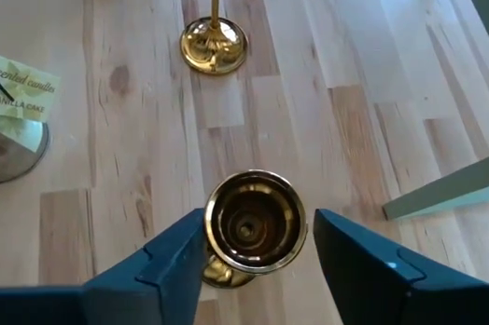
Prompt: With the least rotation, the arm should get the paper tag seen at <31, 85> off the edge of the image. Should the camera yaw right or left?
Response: Right

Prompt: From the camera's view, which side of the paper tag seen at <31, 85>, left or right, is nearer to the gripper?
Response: Right

